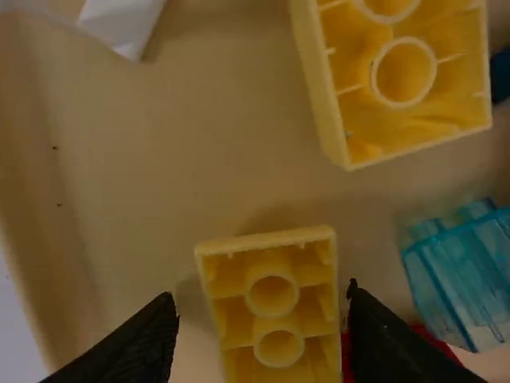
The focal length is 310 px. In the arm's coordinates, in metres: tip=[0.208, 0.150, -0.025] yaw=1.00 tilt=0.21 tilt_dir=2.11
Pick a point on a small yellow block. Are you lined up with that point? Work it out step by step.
Small yellow block: at (275, 339)
Where the gripper would land: (263, 307)
Offset right in the image ≈ 0.002 m
Offset up in the image ≈ 0.001 m
Image right, in the arm's axes = (cos(yaw), sin(yaw)) = (cos(1.00), sin(1.00)) = (0.540, 0.841)
Image up, in the arm's axes = (-sin(yaw), cos(yaw)) = (-0.841, 0.540)
Move = offset right × image right + offset up × image up = 0.002 × (0.540, 0.841) + 0.001 × (-0.841, 0.540) = (0.000, 0.002) m
New position = tip + move = (0.208, 0.150) + (0.000, 0.002) = (0.208, 0.152) m
Length of the move = √(0.000² + 0.002²) = 0.002 m
Lined up (within 0.02 m)? 0.002 < 0.02, so yes
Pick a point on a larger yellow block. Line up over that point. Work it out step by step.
Larger yellow block: at (406, 80)
Where the gripper would land: (263, 307)
Offset right in the image ≈ 0.029 m
Offset up in the image ≈ 0.064 m
Image right, in the arm's axes = (cos(yaw), sin(yaw)) = (cos(1.00), sin(1.00)) = (0.540, 0.841)
Image up, in the arm's axes = (-sin(yaw), cos(yaw)) = (-0.841, 0.540)
Move = offset right × image right + offset up × image up = 0.029 × (0.540, 0.841) + 0.064 × (-0.841, 0.540) = (-0.038, 0.059) m
New position = tip + move = (0.208, 0.150) + (-0.038, 0.059) = (0.170, 0.209) m
Length of the move = √((-0.038)² + 0.059²) = 0.070 m
Lined up to begin with (within 0.02 m)? 0.070 ≥ 0.02, so no
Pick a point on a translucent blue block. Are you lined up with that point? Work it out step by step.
Translucent blue block: at (462, 272)
Where the gripper would land: (263, 307)
Offset right in the image ≈ 0.057 m
Offset up in the image ≈ 0.013 m
Image right, in the arm's axes = (cos(yaw), sin(yaw)) = (cos(1.00), sin(1.00)) = (0.540, 0.841)
Image up, in the arm's axes = (-sin(yaw), cos(yaw)) = (-0.841, 0.540)
Move = offset right × image right + offset up × image up = 0.057 × (0.540, 0.841) + 0.013 × (-0.841, 0.540) = (0.020, 0.055) m
New position = tip + move = (0.208, 0.150) + (0.020, 0.055) = (0.228, 0.205) m
Length of the move = √(0.020² + 0.055²) = 0.059 m
Lined up (within 0.02 m)? 0.059 ≥ 0.02, so no
